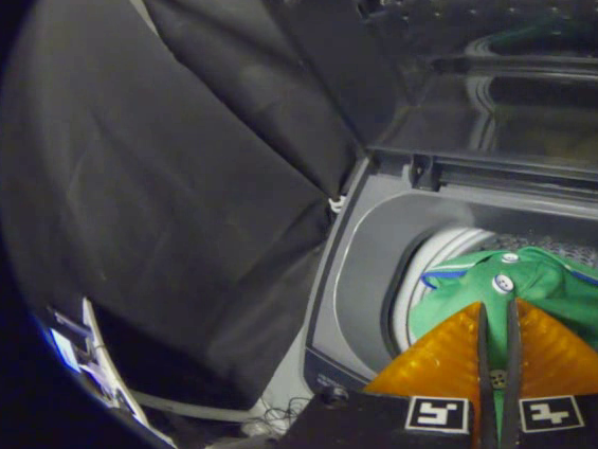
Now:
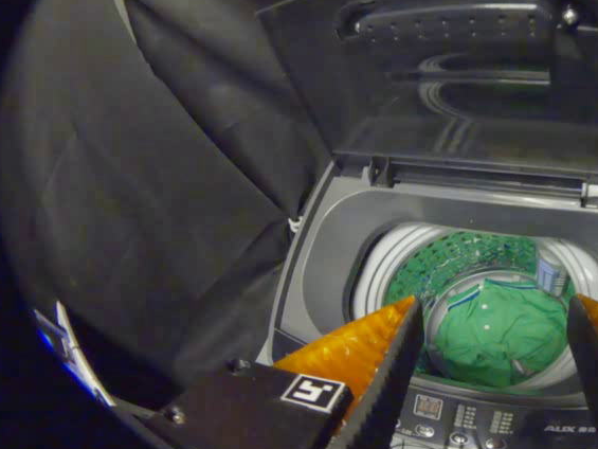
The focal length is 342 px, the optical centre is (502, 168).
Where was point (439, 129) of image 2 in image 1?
[493, 127]
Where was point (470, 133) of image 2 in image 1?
[529, 134]
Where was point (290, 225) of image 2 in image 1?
[331, 204]
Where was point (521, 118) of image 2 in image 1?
out of view
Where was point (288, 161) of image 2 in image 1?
[327, 141]
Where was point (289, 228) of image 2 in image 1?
[330, 207]
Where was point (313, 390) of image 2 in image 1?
on the gripper
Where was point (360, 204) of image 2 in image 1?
[400, 208]
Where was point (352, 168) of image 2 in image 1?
[391, 165]
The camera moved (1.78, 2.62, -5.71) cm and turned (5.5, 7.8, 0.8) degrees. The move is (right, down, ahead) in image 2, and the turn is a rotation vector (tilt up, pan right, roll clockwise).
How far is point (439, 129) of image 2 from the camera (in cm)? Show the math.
Same point in image 1: (493, 127)
Lens distortion: too large to triangulate
Depth ≈ 28.6 cm
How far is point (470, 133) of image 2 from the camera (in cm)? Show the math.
Same point in image 1: (529, 134)
Lens distortion: too large to triangulate
Depth ≈ 28.4 cm
